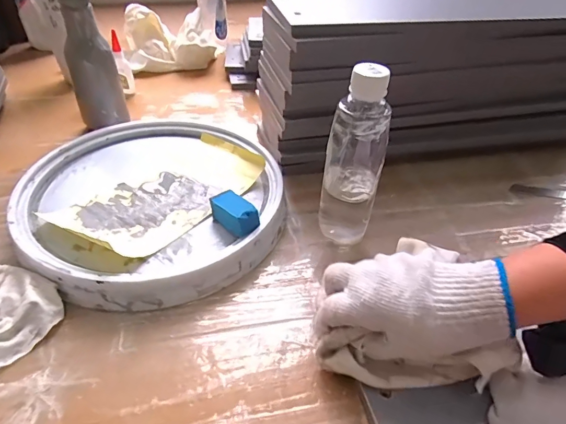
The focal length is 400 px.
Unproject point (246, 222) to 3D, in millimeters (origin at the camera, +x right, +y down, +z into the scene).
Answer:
(-36, 10, 400)

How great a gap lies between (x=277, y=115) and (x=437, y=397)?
13.99 inches

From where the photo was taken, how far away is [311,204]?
0.491 meters

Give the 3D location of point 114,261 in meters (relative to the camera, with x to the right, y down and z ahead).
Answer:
(-0.163, 0.048, 0.386)

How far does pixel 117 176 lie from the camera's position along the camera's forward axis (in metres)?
0.496

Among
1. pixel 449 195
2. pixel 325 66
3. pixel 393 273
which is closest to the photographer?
pixel 393 273

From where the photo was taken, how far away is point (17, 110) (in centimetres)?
64.8

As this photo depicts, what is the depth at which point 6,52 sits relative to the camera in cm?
86.8

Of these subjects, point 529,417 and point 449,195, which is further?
point 449,195

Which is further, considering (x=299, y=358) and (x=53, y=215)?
(x=53, y=215)

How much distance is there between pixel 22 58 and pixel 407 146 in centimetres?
82.0

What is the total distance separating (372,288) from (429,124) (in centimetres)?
34.8

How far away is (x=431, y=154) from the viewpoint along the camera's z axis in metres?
0.581

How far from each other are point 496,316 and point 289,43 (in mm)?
330

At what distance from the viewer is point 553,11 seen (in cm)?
57.6

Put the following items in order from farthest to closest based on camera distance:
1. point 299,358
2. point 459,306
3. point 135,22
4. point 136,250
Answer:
1. point 135,22
2. point 136,250
3. point 299,358
4. point 459,306

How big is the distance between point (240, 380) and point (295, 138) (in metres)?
0.300

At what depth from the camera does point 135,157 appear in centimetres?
52.5

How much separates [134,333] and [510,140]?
578 millimetres

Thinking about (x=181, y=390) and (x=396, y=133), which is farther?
(x=396, y=133)

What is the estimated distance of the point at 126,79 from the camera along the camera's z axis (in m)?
0.698

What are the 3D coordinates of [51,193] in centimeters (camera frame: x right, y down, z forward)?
(-27.1, -2.2, 46.7)

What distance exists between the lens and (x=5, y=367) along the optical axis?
0.321 metres
